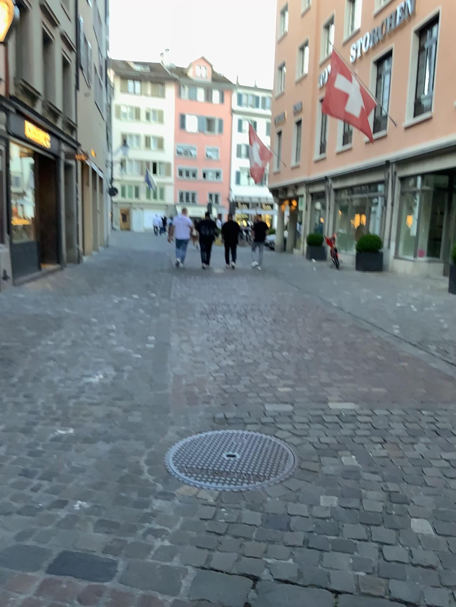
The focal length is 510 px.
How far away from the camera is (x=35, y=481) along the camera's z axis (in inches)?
97.0

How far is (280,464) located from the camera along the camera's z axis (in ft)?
8.68

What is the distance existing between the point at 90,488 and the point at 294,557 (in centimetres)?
103

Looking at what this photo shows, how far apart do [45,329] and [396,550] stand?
378 centimetres

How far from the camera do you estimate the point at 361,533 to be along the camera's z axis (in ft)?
6.74

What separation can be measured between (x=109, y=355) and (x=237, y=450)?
199 centimetres

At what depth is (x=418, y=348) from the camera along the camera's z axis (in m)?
4.68

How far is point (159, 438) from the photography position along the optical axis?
3.02 m

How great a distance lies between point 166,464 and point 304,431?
3.04 ft

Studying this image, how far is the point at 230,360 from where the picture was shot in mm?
4426

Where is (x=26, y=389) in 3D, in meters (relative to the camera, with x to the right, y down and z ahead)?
(-1.45, 0.66, 3.65)

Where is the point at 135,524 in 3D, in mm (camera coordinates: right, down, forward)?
(-384, 952, 2119)

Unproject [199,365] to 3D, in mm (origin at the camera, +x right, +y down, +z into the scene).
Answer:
(-236, 585, 4332)

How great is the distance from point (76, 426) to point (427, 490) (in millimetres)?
2030

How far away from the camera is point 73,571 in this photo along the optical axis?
1.81m

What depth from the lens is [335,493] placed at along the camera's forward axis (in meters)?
2.39

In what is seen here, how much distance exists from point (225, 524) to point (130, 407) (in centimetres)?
155

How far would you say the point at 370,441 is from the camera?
9.78ft
